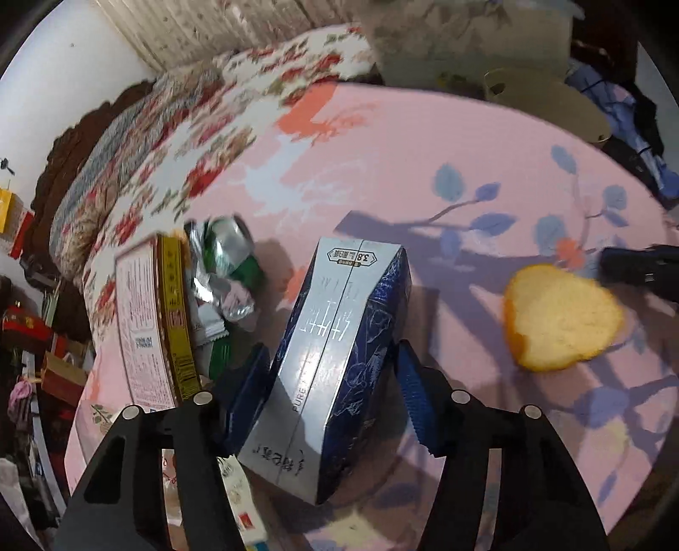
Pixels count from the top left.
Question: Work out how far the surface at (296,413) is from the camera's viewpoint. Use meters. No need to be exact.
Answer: approximately 0.09 m

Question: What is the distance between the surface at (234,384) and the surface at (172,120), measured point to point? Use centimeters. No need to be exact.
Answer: approximately 140 cm

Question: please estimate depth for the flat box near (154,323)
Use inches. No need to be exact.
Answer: approximately 5 in

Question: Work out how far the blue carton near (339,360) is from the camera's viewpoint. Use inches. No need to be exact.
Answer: approximately 4 in

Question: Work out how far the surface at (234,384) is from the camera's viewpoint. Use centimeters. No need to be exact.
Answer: approximately 8 cm

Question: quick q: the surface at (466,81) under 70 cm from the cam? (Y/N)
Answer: Y

